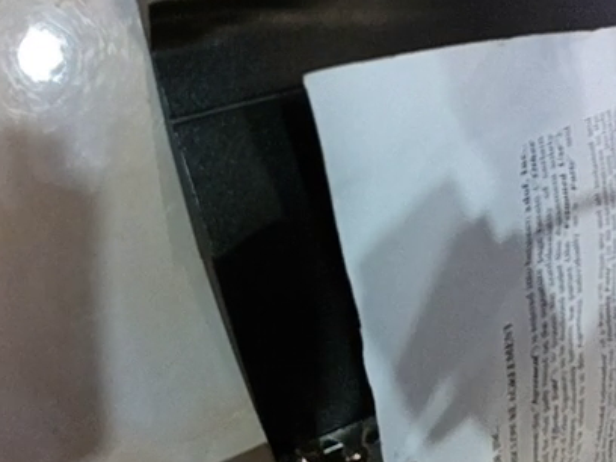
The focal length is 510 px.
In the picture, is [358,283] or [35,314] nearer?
[35,314]

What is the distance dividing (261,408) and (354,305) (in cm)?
2.6

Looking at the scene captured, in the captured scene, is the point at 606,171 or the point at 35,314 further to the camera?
the point at 606,171

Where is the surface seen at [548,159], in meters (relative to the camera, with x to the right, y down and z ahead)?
(0.061, -0.018, 0.119)

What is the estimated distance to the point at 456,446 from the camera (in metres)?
0.12

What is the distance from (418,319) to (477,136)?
4.1 centimetres

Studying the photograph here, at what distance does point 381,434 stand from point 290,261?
0.04 metres

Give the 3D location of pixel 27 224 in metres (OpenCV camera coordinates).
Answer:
(-0.042, -0.001, 0.069)

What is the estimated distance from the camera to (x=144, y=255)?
0.08 metres

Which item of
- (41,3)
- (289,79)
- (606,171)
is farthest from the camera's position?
(606,171)

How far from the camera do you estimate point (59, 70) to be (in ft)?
0.23

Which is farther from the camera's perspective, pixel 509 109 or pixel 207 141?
pixel 509 109

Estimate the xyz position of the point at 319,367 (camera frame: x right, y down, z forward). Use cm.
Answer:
(0.2, 2.6, 9.6)

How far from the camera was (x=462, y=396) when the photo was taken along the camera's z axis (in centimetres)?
11.5

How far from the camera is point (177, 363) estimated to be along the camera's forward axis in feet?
0.28

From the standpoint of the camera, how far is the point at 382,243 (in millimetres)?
96

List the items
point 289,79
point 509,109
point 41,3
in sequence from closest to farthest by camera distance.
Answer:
point 41,3 < point 289,79 < point 509,109

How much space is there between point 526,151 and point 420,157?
3.4cm

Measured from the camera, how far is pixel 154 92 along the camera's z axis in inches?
3.03

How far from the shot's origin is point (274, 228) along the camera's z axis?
0.09m

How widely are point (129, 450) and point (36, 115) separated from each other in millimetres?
58

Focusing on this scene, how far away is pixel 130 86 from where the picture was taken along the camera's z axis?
0.245ft
